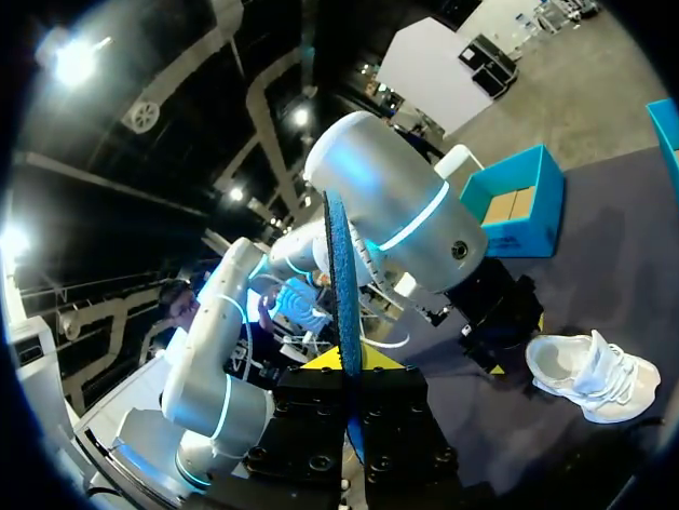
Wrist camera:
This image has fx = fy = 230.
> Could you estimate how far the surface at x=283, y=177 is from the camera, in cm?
About 728.9 cm.
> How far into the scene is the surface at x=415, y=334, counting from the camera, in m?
About 0.752 m.
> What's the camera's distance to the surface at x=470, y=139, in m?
About 3.630 m.
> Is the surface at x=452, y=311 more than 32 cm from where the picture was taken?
Yes.
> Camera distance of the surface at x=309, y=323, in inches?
About 124.8 in.
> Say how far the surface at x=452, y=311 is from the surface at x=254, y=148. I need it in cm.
About 685.7 cm.
